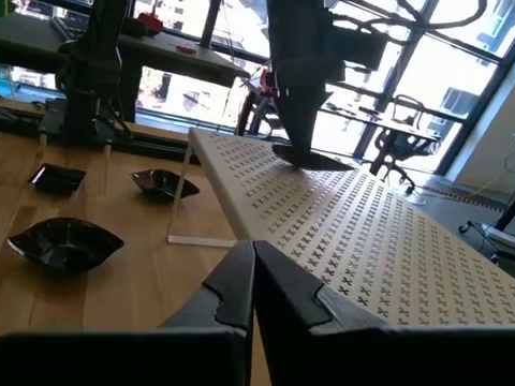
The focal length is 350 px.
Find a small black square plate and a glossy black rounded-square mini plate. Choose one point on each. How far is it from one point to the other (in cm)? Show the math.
Small black square plate: at (56, 180), depth ~ 48.6 cm
Glossy black rounded-square mini plate: at (64, 242), depth ~ 36.7 cm
Gap in the image plane ~ 9.7 cm
Depth gap = 48.6 - 36.7 = 11.9 cm
Total distance = sqrt(gap in the image plane**2 + depth gap**2) = sqrt(9.7**2 + 11.9**2) = 15.4 cm
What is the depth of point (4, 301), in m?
0.30
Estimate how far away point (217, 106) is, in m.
3.48
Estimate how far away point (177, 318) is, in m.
0.06
